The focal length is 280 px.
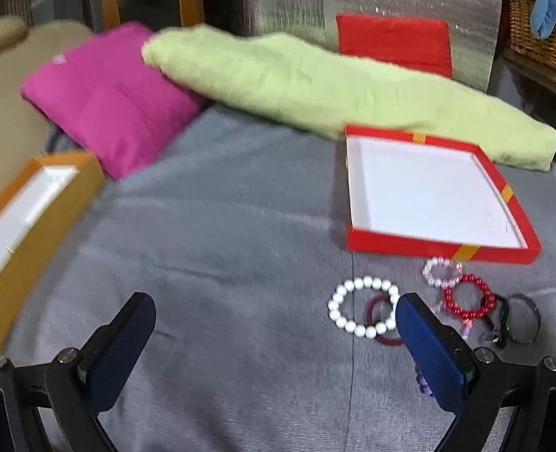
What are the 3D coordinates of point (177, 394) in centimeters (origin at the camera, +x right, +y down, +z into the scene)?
(-8.1, 13.9, 19.2)

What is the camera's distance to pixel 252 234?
318 mm

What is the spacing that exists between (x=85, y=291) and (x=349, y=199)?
0.345 metres

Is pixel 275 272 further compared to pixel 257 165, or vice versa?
pixel 257 165

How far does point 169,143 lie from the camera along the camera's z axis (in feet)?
1.551

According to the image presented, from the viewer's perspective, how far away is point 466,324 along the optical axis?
21.6cm

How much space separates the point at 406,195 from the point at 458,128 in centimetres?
24.7

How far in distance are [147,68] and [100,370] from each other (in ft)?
1.810

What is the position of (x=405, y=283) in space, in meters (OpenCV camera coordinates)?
(0.130, 0.059, 0.264)

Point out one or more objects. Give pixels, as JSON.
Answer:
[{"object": "red bead bracelet", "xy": [469, 302]}, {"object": "pink bead bracelet", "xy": [443, 270]}, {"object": "white bead bracelet", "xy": [360, 306]}]

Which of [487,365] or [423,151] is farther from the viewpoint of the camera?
[423,151]

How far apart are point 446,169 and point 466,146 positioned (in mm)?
90

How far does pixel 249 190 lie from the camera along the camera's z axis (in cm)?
37.6

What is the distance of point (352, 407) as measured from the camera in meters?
0.183

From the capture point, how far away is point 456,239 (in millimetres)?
298

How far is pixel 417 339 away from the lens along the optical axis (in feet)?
0.287

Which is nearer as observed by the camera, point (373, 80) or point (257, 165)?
point (257, 165)

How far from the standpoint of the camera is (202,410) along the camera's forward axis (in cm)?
18.4
